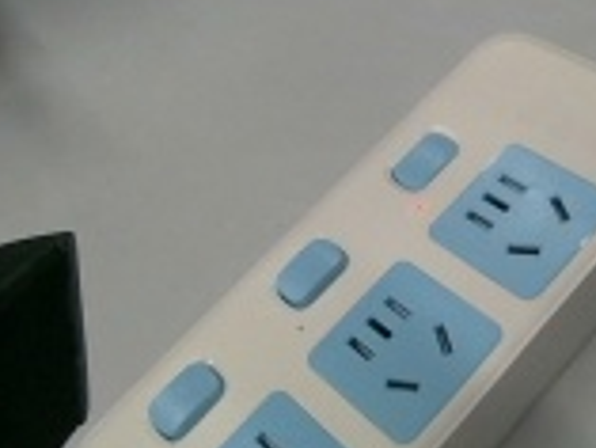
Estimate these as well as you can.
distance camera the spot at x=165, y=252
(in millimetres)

I'd estimate 272 millimetres.

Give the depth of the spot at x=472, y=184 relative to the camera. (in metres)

Approximately 0.204 metres.

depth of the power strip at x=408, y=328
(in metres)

Depth: 0.188 metres.

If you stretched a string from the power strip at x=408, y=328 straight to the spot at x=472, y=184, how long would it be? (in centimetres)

About 4.2 centimetres.

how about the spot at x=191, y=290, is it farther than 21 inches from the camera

no

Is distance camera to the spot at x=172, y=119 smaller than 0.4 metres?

yes

